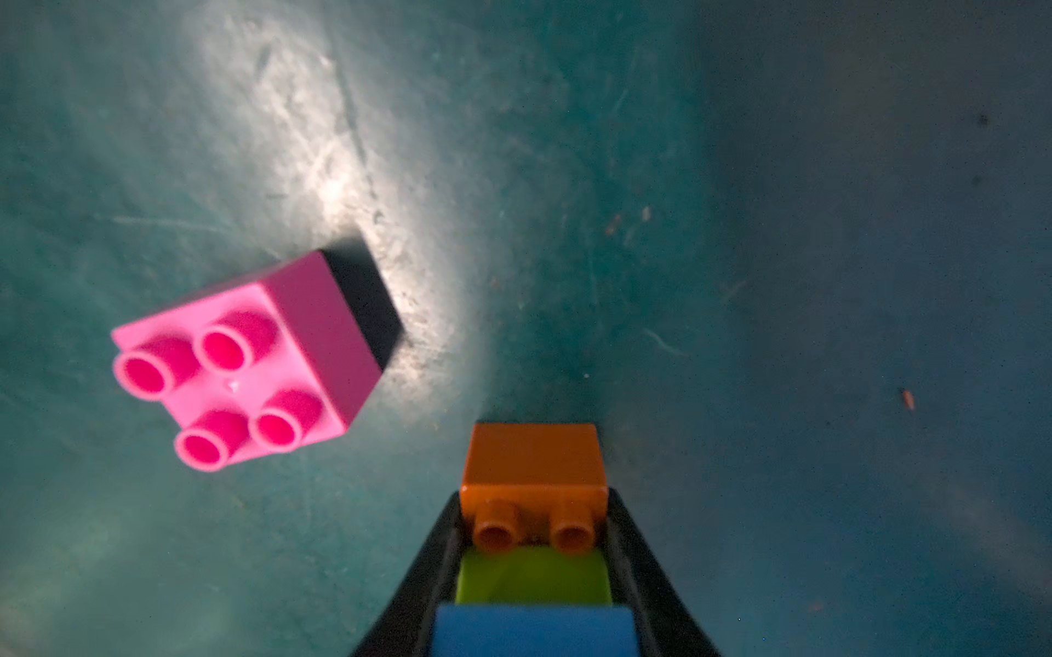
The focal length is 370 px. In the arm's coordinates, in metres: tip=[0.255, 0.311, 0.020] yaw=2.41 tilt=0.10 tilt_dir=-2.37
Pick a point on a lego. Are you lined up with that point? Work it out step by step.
Lego: pixel (257, 366)
Where the gripper would land: (540, 496)
Gap right in the image ≈ -0.053 m
Gap up in the image ≈ 0.050 m
Image right, in the arm's axes = (cos(yaw), sin(yaw)) = (cos(2.41), sin(2.41)) = (-0.744, 0.668)
Image up, in the arm's axes = (-sin(yaw), cos(yaw)) = (-0.668, -0.744)
Move = gap right · image right + gap up · image up = -0.053 · (-0.744, 0.668) + 0.050 · (-0.668, -0.744) = (0.006, -0.073) m
New position = tip + move = (0.255, 0.311) + (0.006, -0.073) = (0.261, 0.238) m
Distance to move = √(0.006² + (-0.073)²) = 0.073 m
Lined up (within 0.02 m)? 0.073 ≥ 0.02, so no
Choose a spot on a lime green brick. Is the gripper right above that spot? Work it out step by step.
Lime green brick: pixel (531, 576)
Where the gripper would land: (540, 496)
Gap right in the image ≈ -0.003 m
Gap up in the image ≈ 0.011 m (measured parallel to the ground, though from here the point appears below the landing spot)
Image right, in the arm's axes = (cos(yaw), sin(yaw)) = (cos(2.41), sin(2.41)) = (-0.744, 0.668)
Image up, in the arm's axes = (-sin(yaw), cos(yaw)) = (-0.668, -0.744)
Move = gap right · image right + gap up · image up = -0.003 · (-0.744, 0.668) + 0.011 · (-0.668, -0.744) = (-0.005, -0.010) m
New position = tip + move = (0.255, 0.311) + (-0.005, -0.010) = (0.250, 0.301) m
Distance to move = √((-0.005)² + (-0.010)²) = 0.011 m
Lined up (within 0.02 m)? 0.011 < 0.02, so yes
